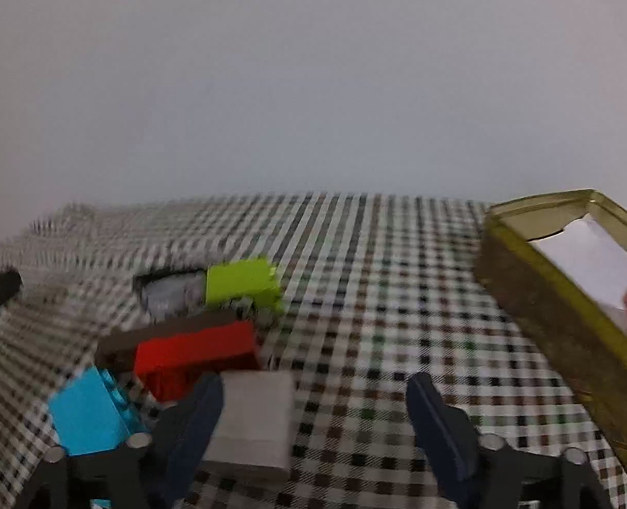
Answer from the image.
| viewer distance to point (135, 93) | 30.1 cm |
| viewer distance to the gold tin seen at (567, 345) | 12.8 cm |
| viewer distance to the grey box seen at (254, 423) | 11.4 cm |
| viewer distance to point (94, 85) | 29.6 cm |
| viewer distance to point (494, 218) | 17.7 cm |
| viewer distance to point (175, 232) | 29.5 cm |
